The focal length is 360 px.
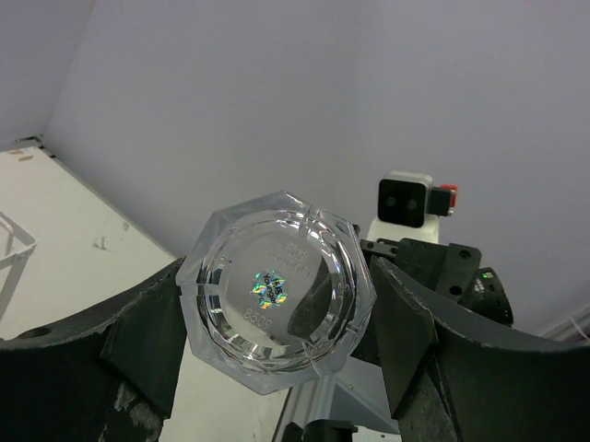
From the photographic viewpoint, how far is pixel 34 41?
60.2 centimetres

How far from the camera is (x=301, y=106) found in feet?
2.08

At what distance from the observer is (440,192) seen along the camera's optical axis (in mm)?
296

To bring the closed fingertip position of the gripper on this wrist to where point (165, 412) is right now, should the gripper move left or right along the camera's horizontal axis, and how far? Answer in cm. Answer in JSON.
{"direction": "left", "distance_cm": 3.6}

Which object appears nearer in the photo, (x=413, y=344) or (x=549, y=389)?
(x=549, y=389)

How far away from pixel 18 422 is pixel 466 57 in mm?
652

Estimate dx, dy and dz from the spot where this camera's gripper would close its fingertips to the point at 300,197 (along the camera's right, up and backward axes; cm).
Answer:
(0.6, 7.5, -54.1)

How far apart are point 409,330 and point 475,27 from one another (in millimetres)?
602

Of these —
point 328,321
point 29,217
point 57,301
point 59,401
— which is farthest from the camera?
point 29,217

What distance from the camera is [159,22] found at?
639mm

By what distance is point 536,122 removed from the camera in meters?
0.56

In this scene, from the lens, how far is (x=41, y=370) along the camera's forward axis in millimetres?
63

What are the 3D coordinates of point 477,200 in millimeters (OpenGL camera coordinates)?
(309, 41, -624)

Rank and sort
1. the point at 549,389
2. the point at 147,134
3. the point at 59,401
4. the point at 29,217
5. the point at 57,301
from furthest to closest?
the point at 147,134 → the point at 29,217 → the point at 57,301 → the point at 59,401 → the point at 549,389

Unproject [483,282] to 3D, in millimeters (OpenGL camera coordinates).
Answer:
(162, -52, -317)

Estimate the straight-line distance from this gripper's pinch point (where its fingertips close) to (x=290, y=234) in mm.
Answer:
28

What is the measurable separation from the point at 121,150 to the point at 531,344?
0.81 meters

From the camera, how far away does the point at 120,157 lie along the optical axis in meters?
0.74

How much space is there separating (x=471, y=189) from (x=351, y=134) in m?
0.23

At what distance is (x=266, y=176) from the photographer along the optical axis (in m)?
0.69

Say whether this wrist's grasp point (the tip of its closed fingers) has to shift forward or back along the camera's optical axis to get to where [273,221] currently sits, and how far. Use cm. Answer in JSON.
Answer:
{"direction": "back", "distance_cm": 2.1}

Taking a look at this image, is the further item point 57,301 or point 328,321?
point 57,301

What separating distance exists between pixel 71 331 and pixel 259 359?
0.206ft

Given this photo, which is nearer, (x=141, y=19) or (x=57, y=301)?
(x=57, y=301)

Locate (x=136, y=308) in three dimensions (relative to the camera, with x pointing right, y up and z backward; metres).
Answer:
(-0.045, -0.023, -0.098)

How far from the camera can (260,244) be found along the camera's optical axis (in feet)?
0.42

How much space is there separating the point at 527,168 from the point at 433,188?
39.7cm
